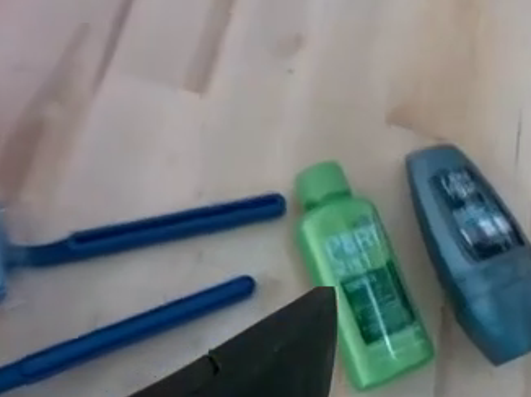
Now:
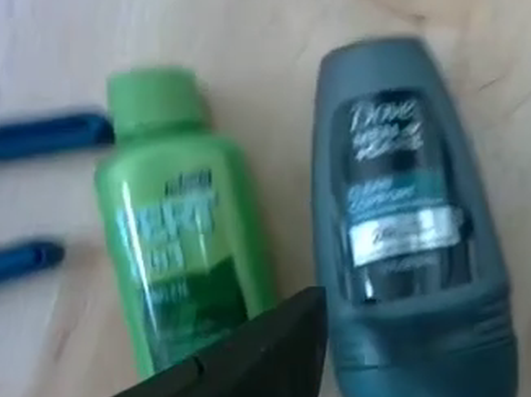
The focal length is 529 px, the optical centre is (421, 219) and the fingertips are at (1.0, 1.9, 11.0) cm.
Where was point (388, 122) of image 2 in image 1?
[462, 180]
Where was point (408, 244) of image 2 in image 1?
[494, 232]
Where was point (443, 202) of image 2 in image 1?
[500, 213]
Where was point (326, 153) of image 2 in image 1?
[431, 199]
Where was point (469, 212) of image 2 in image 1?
[510, 218]
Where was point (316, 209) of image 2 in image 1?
[430, 228]
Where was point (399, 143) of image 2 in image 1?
[470, 190]
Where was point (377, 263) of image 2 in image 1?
[482, 242]
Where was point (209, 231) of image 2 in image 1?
[380, 245]
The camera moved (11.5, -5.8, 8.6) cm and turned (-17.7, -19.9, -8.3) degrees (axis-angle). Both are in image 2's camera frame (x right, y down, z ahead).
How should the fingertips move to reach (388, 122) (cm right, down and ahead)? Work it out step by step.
Same point in image 1: (462, 180)
Lens distortion: small
Without the rotation = (462, 180) rotated by (17.7, 19.9, 8.3) degrees = (692, 15)
Shift in x = 692 − 388 = 304 px
Pixels from centre = 692 − 421 = 271 px
Depth = (focal length × move right − pixels from centre × move ahead) / shift = (529 × 11.5 − 271 × 8.6) / 304 = (6083.5 − 2330.6) / 304 = 3752.9 / 304 = 12.3 cm
Right of the camera = (x − centre x) × depth / focal length = (388 − 421) × 12.3 / 529 = -0.8 cm
Down from the camera = (y − centre y) × depth / focal length = (122 − 219) × 12.3 / 529 = -2.3 cm
From the fingertips = (right, down, depth) − fingertips = (-0.8, -2.3, 12.3) − (1.0, 1.9, 11.0) = (-1.8, -4.2, 1.3) cm
Between the fingers? no
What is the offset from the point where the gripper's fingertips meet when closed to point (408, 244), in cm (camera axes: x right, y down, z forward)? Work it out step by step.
Same point in image 1: (494, 232)
Lens distortion: small
Without the rotation = (494, 232) rotated by (17.7, 19.9, 8.3) degrees = (718, 82)
Shift in x = 718 − 408 = 310 px
Pixels from centre = 718 − 421 = 297 px
Depth = (focal length × move right − pixels from centre × move ahead) / shift = (529 × 11.5 − 297 × 8.6) / 310 = (6083.5 − 2554.2) / 310 = 3529.3 / 310 = 11.4 cm
Right of the camera = (x − centre x) × depth / focal length = (408 − 421) × 11.4 / 529 = -0.3 cm
Down from the camera = (y − centre y) × depth / focal length = (244 − 219) × 11.4 / 529 = 0.5 cm
From the fingertips = (right, down, depth) − fingertips = (-0.3, 0.5, 11.4) − (1.0, 1.9, 11.0) = (-1.3, -1.4, 0.4) cm
Between the fingers? maybe
